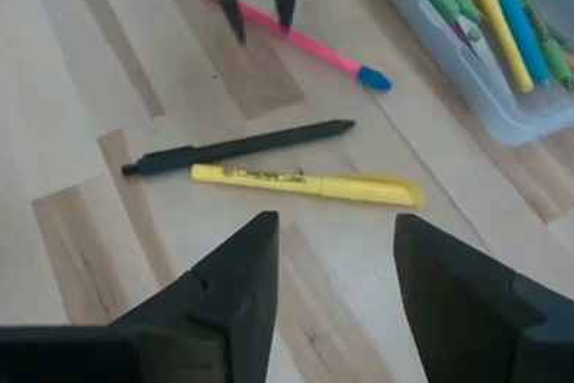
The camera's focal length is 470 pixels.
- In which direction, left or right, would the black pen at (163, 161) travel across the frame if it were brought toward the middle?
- right
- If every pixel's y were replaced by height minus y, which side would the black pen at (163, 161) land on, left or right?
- left
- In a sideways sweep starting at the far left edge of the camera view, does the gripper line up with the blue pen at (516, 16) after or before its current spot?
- after
